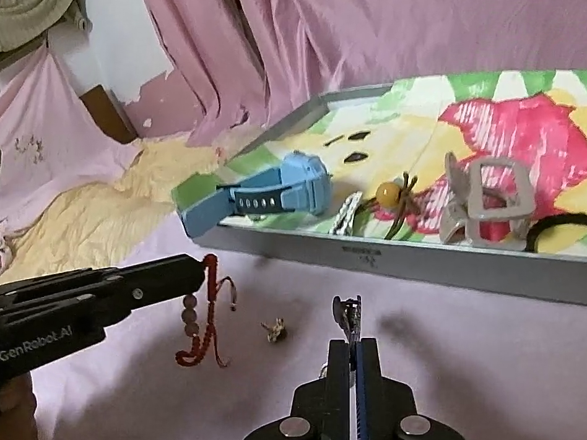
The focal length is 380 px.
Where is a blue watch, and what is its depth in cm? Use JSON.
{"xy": [295, 186], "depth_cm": 25.0}
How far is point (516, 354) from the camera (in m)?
0.156
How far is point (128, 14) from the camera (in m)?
1.487
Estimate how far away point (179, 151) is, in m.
1.706
